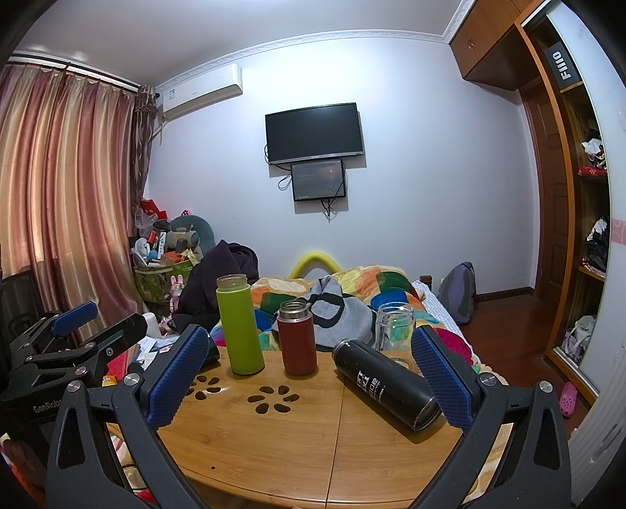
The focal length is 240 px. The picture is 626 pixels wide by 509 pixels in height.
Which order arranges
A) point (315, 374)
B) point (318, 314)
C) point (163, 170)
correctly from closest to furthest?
point (315, 374) < point (318, 314) < point (163, 170)

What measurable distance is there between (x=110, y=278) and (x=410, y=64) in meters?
3.098

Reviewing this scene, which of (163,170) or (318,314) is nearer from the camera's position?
(318,314)

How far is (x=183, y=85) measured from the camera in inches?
65.32

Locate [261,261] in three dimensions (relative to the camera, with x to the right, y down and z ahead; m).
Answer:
(-0.397, 0.013, 2.050)

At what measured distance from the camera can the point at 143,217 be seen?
189.0cm

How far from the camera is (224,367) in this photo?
0.430 metres

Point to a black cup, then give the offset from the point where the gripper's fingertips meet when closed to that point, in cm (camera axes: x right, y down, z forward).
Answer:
[385, 385], offset (9.9, 12.5, 14.2)

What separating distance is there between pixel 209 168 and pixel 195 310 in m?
1.404

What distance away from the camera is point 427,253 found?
1808 millimetres

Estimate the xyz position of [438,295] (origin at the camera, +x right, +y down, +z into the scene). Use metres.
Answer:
(1.115, 0.304, 1.845)

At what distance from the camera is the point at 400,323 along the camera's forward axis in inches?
13.66

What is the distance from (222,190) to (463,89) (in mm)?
2384

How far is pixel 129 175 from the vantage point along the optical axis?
1.743 meters

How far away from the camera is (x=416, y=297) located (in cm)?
92.2

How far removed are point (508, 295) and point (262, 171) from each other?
2575 millimetres

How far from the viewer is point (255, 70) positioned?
1.673m

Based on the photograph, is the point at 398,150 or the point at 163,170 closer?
the point at 398,150

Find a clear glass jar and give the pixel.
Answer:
(394, 327)
